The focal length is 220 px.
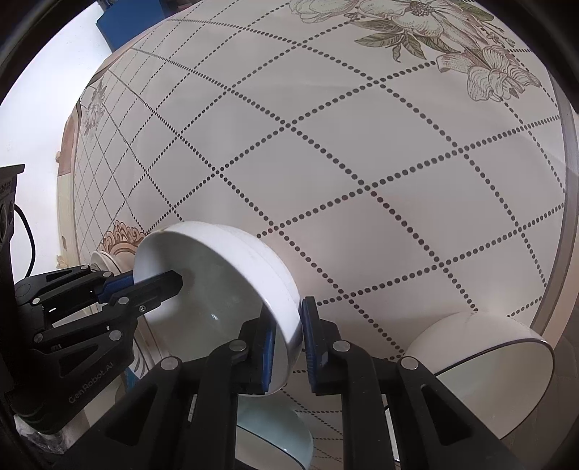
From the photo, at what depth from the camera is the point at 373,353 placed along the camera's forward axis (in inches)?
5.40

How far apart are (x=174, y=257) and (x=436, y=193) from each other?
0.17m

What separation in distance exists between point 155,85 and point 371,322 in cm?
31.2

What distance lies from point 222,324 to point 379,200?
141mm

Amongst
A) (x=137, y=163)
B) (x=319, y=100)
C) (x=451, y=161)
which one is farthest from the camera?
(x=137, y=163)

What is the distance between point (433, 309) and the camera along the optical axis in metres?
0.12

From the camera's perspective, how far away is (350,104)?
0.361 ft

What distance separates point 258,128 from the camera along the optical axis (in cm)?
13.7

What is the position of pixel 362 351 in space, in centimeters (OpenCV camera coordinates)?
(2.9, 4.1, 7.6)

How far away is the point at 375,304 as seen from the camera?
131 mm

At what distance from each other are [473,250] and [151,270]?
20.4 centimetres

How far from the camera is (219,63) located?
0.14 m

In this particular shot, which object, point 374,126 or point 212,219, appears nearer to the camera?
point 374,126

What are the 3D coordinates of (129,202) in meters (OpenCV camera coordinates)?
(-0.195, -0.053, 0.220)

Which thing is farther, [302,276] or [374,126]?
[302,276]

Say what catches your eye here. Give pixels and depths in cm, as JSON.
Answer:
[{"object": "pale blue dish", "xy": [275, 430], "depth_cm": 13.0}]

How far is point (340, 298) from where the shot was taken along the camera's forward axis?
0.458 feet

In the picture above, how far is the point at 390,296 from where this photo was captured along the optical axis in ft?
0.41
